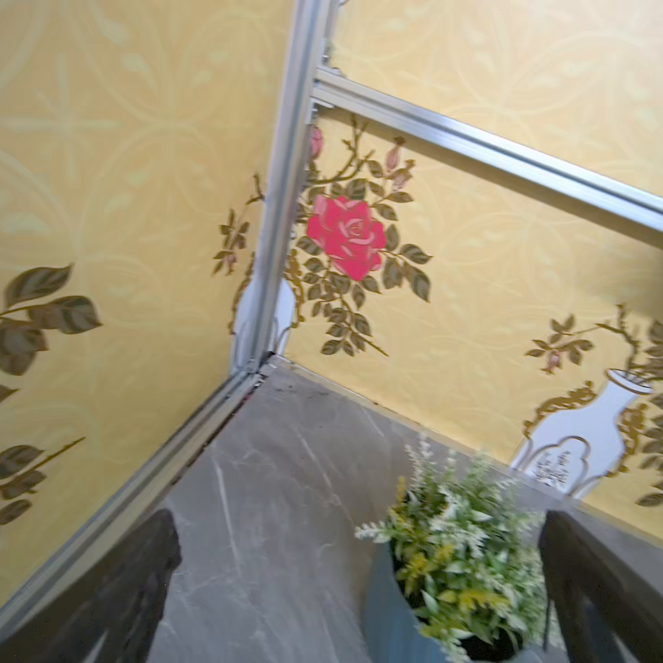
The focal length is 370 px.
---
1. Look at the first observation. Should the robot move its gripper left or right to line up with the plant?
right
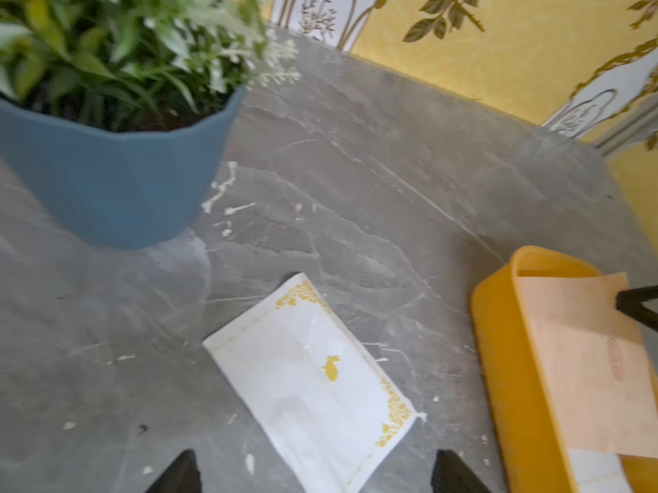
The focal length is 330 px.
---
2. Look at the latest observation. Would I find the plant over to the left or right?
left
